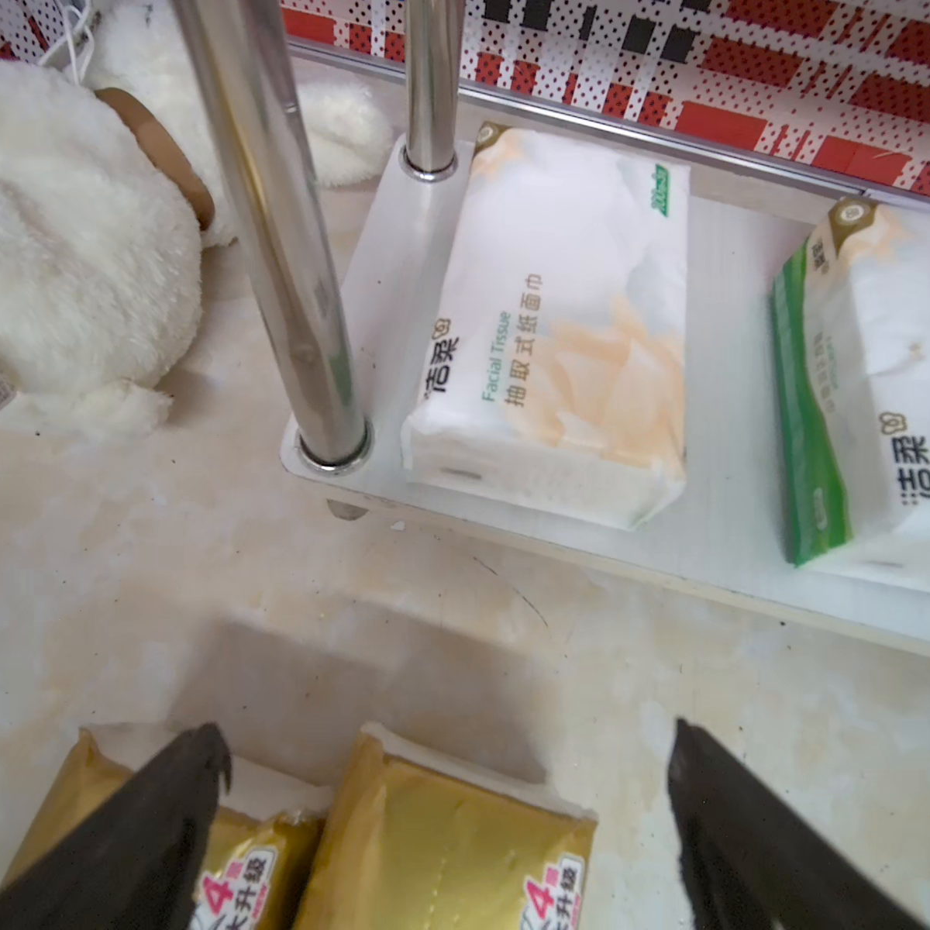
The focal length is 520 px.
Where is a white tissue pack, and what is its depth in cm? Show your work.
Location: (547, 418)
Endpoints: (441, 298), (683, 355)
Size in the image = sqrt((683 - 441)^2 + (355 - 298)^2) = 249 px
Physical size: about 8.2 cm
Distance = focal length * physical size / size in the image = 520 * 8.2 / 249 = 17.1 cm
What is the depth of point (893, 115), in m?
0.41
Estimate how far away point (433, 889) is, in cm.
14.8
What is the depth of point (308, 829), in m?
0.17
